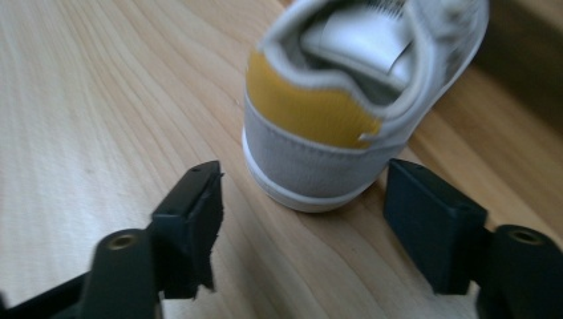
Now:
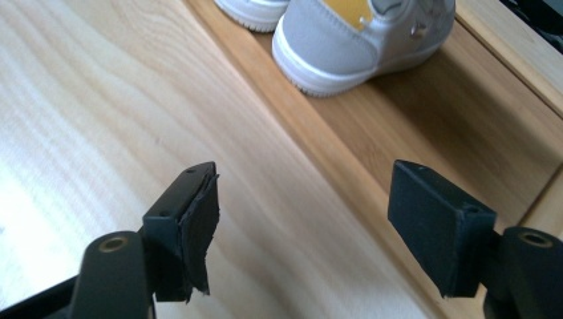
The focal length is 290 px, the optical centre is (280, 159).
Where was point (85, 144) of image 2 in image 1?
[168, 101]
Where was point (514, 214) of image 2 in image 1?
out of view
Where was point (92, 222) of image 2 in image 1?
[169, 172]
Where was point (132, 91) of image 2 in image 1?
[213, 57]
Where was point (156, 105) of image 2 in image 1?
[235, 70]
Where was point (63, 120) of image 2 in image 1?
[150, 79]
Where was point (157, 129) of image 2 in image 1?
[235, 92]
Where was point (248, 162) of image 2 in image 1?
hidden
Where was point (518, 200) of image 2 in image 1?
out of view
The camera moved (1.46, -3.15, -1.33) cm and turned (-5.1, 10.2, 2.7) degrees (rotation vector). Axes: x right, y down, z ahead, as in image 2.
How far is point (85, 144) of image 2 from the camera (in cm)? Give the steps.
Same point in image 1: (168, 101)
Lens distortion: small
Corrected for the turn = (168, 101) rotated by (5.1, -10.2, -2.7) degrees = (96, 74)
Disparity in y = 74 − 144 = -70 px
Pixels from centre = 74 − 159 = -85 px
Depth = (focal length × move down − pixels from centre × move ahead) ÷ disparity = (290 × (-3.15) − (-85) × (-1.33)) ÷ (-70) = (-913.5 − 113.05) ÷ (-70) = -1026.55 ÷ (-70) = 14.7 cm
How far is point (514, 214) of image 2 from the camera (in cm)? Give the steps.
Same point in image 1: out of view, so can't triangulate
Estimated depth ≈ 19.1 cm
